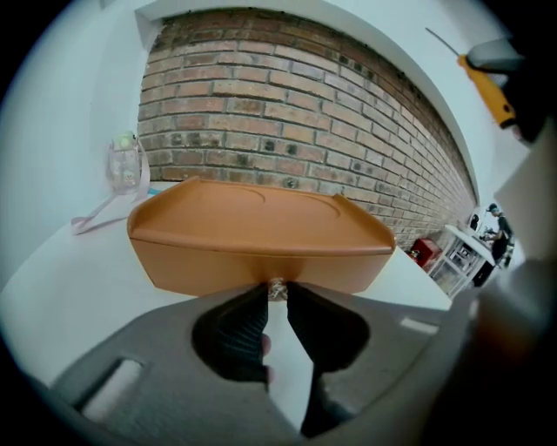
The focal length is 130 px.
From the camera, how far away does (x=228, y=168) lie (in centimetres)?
42.1

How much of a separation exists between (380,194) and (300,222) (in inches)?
26.64

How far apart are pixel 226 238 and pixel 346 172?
546 mm

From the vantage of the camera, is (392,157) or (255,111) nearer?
(255,111)

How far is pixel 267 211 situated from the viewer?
0.14 metres

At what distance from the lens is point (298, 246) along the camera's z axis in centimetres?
10.3

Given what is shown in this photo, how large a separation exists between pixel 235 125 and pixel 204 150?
0.13 meters

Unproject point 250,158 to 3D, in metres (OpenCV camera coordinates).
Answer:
(-0.092, -0.207, 0.418)

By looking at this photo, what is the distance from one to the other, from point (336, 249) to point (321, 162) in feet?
1.43

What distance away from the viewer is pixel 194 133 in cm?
34.5

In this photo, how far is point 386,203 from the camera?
59.8cm

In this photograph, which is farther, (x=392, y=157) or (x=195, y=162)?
(x=392, y=157)

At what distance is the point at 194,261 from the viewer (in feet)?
0.28

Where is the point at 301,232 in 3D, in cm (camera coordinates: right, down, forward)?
(2.2, 1.1, 12.1)

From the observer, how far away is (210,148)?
37.9 centimetres

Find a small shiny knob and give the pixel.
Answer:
[276,289]

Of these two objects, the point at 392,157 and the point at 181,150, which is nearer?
the point at 181,150

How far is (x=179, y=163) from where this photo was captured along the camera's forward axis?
14.90 inches
